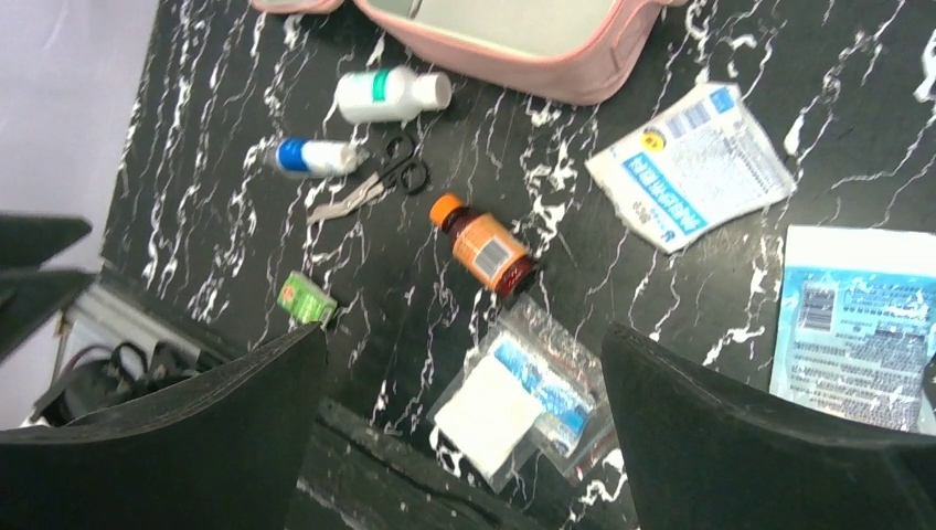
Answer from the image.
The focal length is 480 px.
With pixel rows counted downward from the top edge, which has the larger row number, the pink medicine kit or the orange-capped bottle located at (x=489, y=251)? the orange-capped bottle
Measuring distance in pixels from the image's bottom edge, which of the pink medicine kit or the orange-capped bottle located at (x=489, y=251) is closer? the orange-capped bottle
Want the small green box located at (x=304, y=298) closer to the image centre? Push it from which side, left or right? left
